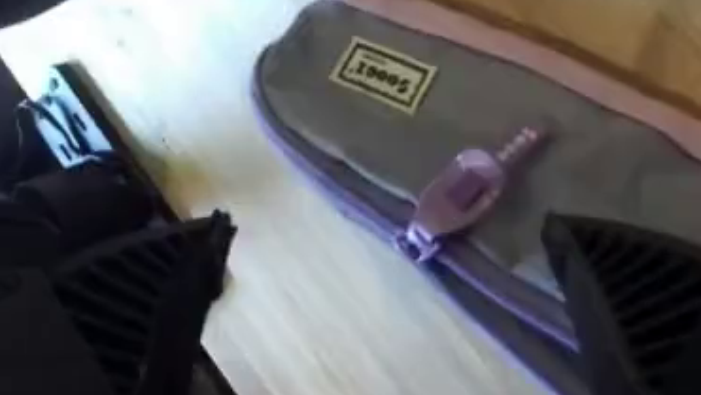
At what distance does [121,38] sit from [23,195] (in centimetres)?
11.8

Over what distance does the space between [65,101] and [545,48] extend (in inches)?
14.70

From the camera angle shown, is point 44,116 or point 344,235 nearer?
point 344,235

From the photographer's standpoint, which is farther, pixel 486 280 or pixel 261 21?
pixel 261 21

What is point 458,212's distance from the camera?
220mm

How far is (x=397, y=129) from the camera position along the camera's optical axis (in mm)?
252

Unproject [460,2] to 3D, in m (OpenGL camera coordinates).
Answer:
(0.047, 0.084, -0.295)

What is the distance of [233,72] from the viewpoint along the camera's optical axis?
0.40 meters

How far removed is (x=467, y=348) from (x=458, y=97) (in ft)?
0.53

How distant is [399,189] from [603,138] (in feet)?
0.24

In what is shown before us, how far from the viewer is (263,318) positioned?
468mm

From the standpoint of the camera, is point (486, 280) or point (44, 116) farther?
point (44, 116)

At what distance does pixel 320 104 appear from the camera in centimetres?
26.4

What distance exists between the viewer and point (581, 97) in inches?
9.51

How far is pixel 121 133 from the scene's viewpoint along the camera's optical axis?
499mm

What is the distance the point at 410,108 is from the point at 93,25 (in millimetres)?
304

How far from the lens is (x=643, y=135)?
231 mm

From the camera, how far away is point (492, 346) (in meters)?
0.35

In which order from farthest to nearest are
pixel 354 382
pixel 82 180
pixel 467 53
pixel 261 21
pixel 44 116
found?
pixel 44 116, pixel 82 180, pixel 354 382, pixel 261 21, pixel 467 53

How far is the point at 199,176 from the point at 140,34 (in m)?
0.10

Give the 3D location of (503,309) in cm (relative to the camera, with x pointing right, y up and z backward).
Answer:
(4.9, -3.6, -21.9)

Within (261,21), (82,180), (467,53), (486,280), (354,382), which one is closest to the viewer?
(486,280)

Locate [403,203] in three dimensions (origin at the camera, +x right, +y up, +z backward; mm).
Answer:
(18, -2, -234)
